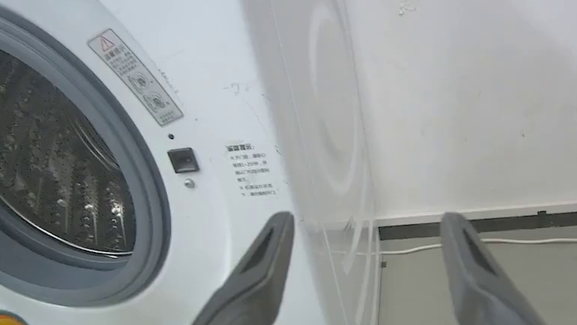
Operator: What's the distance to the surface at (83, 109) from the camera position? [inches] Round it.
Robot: approx. 14 inches
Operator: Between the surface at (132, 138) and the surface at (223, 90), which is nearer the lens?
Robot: the surface at (223, 90)
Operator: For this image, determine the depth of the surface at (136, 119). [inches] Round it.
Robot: approx. 13 inches
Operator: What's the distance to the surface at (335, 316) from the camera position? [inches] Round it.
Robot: approx. 15 inches
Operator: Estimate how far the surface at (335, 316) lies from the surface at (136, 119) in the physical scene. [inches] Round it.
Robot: approx. 11 inches
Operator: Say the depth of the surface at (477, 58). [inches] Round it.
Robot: approx. 28 inches
